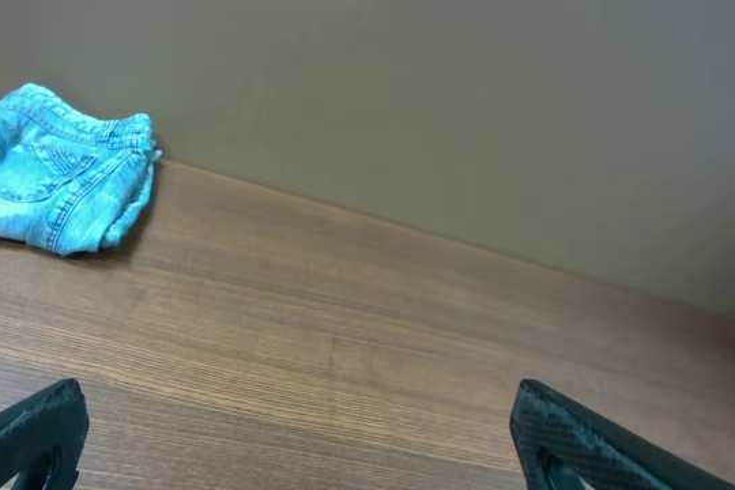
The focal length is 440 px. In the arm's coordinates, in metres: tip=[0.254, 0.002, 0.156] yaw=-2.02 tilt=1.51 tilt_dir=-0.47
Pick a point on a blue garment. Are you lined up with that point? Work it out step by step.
Blue garment: pixel (22, 170)
Spot straight below the gripper: below the image
Gap right in the image: about -0.239 m
Gap up in the image: about 0.339 m
Image right, in the arm's axes = (cos(yaw), sin(yaw)) = (cos(-2.02), sin(-2.02)) = (-0.434, -0.901)
Image up, in the arm's axes = (-sin(yaw), cos(yaw)) = (0.901, -0.434)
Move = gap right * image right + gap up * image up = -0.239 * (-0.434, -0.901) + 0.339 * (0.901, -0.434) = (0.409, 0.068) m
New position = tip + move = (0.254, 0.002) + (0.409, 0.068) = (0.663, 0.070) m
Distance to move = sqrt(0.409^2 + 0.068^2) = 0.415 m
Lined up (within 0.02 m)? 0.415 >= 0.02, so no
